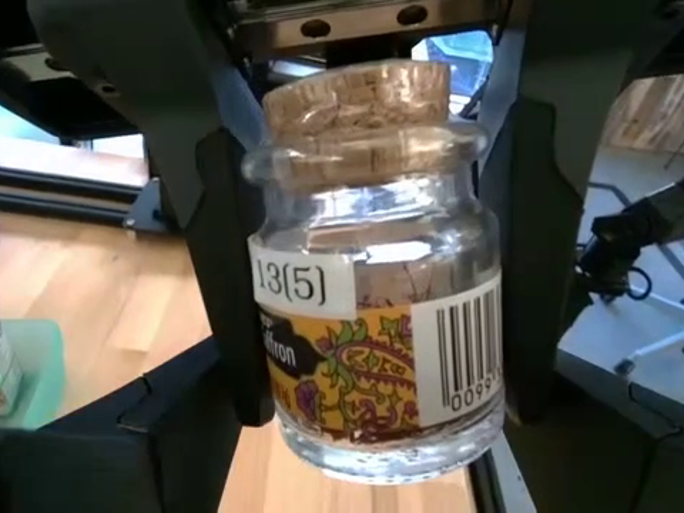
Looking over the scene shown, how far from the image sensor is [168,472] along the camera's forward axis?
0.063 m

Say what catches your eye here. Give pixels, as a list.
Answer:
- glass jar [371, 285]

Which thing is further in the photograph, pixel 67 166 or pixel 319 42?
pixel 67 166

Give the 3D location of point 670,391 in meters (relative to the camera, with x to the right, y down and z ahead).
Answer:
(1.172, 0.482, 1.672)

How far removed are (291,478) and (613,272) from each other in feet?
1.736

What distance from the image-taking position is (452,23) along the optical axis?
9.1cm

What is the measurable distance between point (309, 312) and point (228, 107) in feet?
0.134

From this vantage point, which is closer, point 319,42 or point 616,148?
point 319,42

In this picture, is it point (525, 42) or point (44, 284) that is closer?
point (525, 42)

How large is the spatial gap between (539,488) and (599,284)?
0.681 meters

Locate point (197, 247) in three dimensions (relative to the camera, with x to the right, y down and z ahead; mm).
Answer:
(-26, -2, 82)

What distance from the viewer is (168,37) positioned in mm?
73

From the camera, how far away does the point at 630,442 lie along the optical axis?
0.062m

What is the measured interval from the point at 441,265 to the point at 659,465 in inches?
1.42

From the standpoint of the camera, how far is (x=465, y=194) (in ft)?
0.236

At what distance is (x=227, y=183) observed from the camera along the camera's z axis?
0.079 m

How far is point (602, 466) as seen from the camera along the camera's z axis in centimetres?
6.8

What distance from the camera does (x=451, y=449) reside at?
0.073 meters
